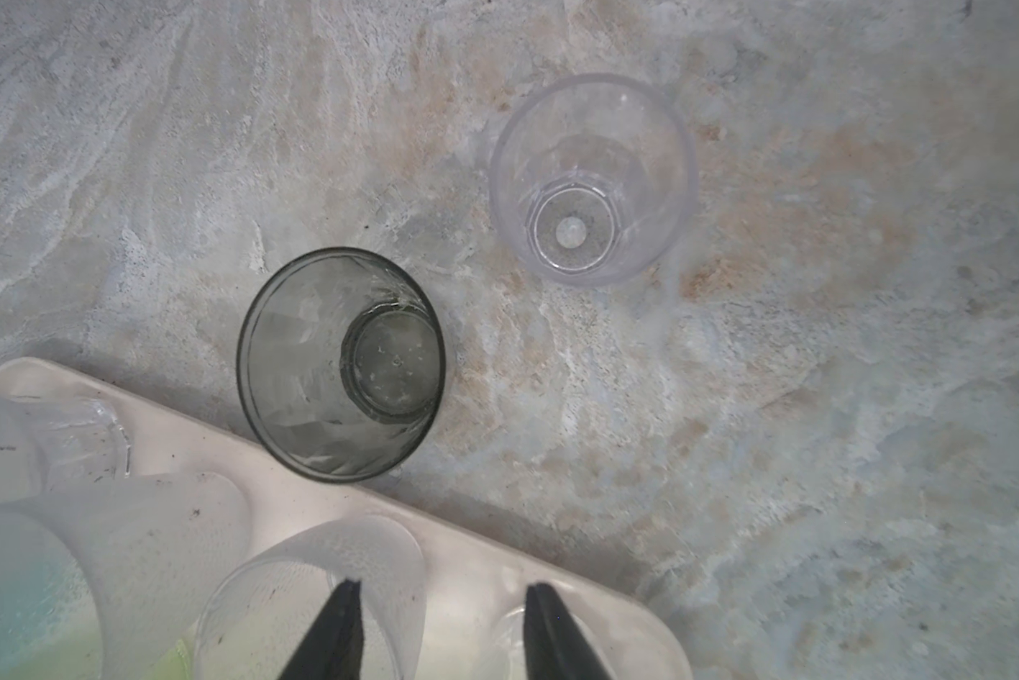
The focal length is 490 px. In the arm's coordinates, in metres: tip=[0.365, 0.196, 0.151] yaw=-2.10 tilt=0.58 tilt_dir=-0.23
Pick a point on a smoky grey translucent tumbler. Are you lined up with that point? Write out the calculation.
Smoky grey translucent tumbler: pixel (338, 368)
Spot straight below the gripper: (495, 472)
Error right in the picture: about -0.076 m
Error up in the picture: about 0.046 m
Picture right, in the arm's axes = (cos(yaw), sin(yaw)) = (cos(-2.10), sin(-2.10)) = (-0.505, -0.863)
Picture up, in the arm's axes = (-sin(yaw), cos(yaw)) = (0.863, -0.505)
Move = error right * picture right + error up * picture up = -0.076 * (-0.505, -0.863) + 0.046 * (0.863, -0.505) = (0.078, 0.042) m
Goal = tip + move = (0.365, 0.196) + (0.078, 0.042) = (0.443, 0.238) m
Length of the move = sqrt(0.078^2 + 0.042^2) = 0.089 m
Lined up (within 0.02 m)? 0.089 >= 0.02, so no
